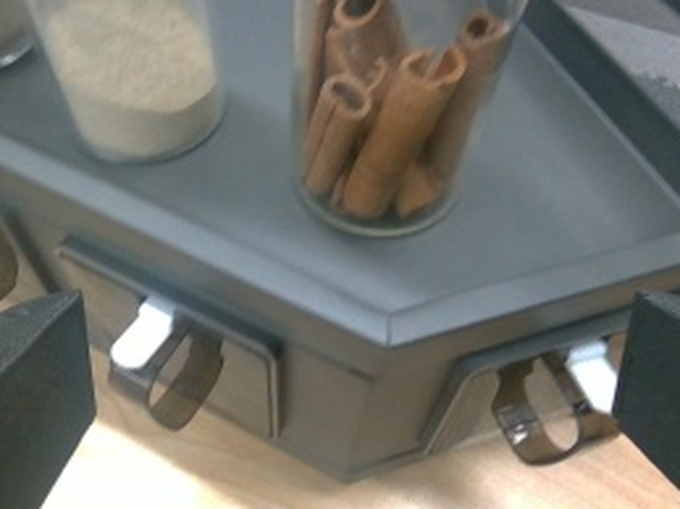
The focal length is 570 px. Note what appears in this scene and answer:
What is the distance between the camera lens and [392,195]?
173mm

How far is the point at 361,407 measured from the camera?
0.530 ft

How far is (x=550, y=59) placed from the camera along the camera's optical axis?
24.0 cm

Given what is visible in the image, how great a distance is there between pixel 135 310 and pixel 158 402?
0.031 meters

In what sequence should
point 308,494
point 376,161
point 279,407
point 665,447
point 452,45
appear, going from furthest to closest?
point 308,494 > point 279,407 > point 376,161 > point 452,45 > point 665,447

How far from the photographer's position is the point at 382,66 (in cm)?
14.2

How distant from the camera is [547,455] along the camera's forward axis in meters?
0.192

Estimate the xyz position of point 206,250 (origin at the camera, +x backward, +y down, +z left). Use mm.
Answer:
(-146, -1, 35)

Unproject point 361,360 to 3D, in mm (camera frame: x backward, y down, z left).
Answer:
(-142, 26, -5)

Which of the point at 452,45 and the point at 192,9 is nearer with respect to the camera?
the point at 452,45

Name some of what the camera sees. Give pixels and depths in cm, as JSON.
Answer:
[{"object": "cinnamon jar", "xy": [397, 103], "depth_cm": 14.9}]

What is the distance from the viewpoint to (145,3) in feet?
0.520

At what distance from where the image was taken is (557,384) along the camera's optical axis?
173 mm

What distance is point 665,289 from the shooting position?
0.531 feet

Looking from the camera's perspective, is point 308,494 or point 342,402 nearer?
point 342,402

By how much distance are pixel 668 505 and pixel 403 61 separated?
0.743 feet

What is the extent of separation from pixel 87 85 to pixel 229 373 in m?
0.102

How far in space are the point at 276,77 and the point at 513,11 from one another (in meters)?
0.109
